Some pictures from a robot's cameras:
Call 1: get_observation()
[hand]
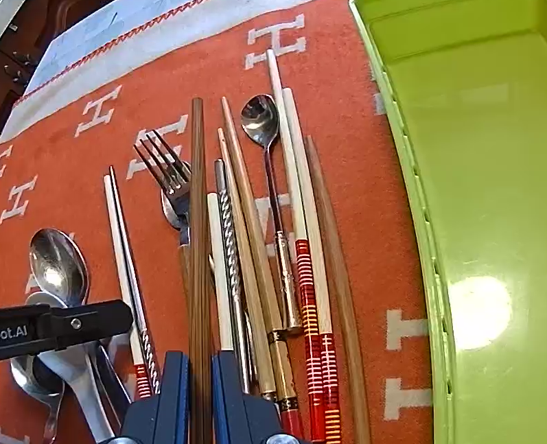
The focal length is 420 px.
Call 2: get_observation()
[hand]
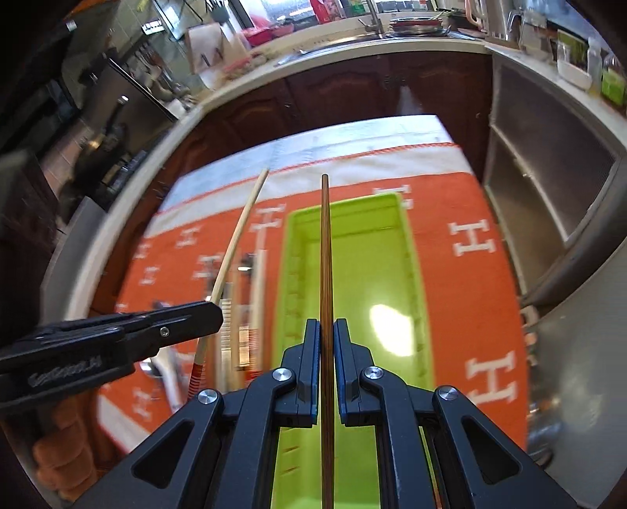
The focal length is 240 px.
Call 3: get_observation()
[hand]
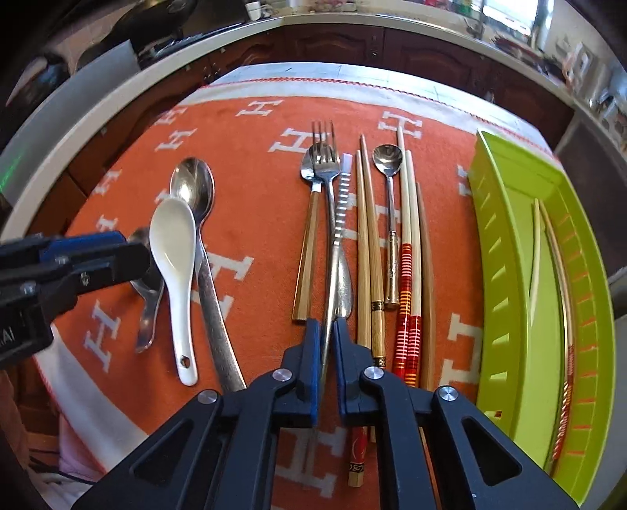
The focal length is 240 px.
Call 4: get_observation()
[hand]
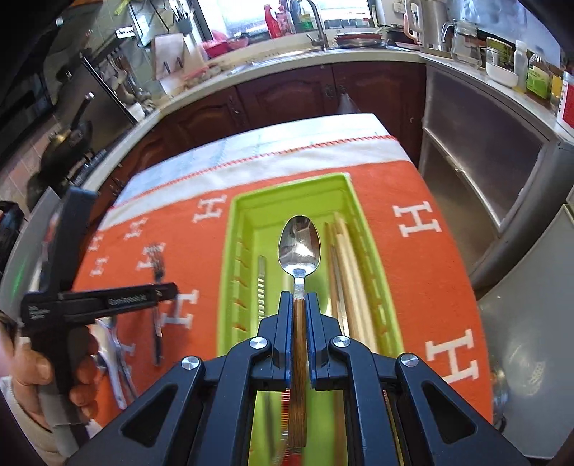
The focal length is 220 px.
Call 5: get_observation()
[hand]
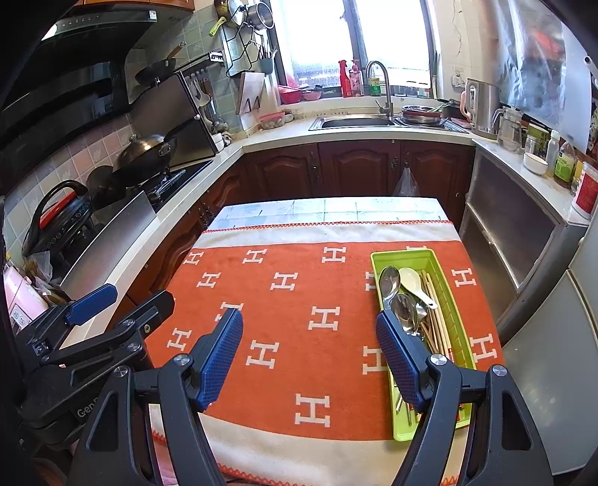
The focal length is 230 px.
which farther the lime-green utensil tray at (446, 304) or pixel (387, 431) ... the lime-green utensil tray at (446, 304)
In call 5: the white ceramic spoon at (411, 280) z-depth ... 37.1 cm
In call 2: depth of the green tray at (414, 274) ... 17.9 cm
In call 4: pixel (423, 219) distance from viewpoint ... 20.9 cm
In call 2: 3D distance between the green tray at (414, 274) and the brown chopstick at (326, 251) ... 7.9 cm
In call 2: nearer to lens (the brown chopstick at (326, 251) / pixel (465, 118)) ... the brown chopstick at (326, 251)
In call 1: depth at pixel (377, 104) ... 22.3 cm
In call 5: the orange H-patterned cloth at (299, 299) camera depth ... 39.8 cm
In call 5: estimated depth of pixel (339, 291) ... 39.9 cm
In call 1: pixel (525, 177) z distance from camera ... 16.8 cm
